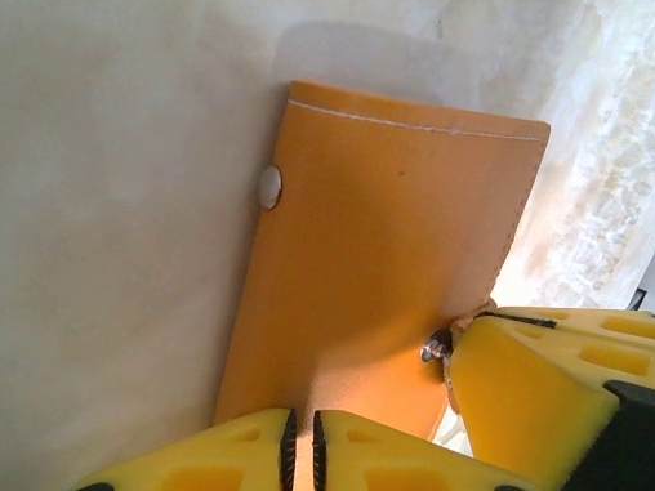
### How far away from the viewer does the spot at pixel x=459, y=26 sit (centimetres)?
That's 10.3 cm.

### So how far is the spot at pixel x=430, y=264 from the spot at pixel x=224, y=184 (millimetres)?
43 mm or so.

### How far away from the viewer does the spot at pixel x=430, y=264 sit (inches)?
The camera is 3.8 in from the spot at pixel x=430, y=264.

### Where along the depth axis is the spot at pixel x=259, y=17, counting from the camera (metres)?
Around 0.068 m.

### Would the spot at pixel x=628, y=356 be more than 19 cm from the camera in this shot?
No

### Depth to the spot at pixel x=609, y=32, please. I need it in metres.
Roughly 0.165 m from the viewpoint.

